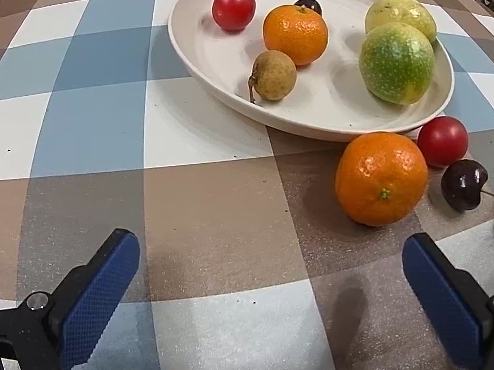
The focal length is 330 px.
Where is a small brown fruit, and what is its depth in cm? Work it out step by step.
Location: (274, 70)
Edge pixels: (270, 50), (274, 100)
Span in pixels = sqrt((274 - 270)^2 + (100 - 50)^2) = 50 px
Real span ≈ 2.8 cm
Distance = focal length * real span / span in pixels = 330 * 2.8 / 50 = 18.5 cm
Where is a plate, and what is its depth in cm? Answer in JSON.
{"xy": [329, 103], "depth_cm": 19.1}
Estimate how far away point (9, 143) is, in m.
0.146
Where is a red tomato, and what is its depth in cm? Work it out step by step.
Location: (233, 10)
Edge pixels: (211, 9), (255, 9)
Span in pixels = 255 - 211 = 44 px
Real span ≈ 3.0 cm
Distance = focal length * real span / span in pixels = 330 * 3.0 / 44 = 22.5 cm
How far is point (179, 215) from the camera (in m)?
0.139
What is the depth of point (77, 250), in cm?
12.0
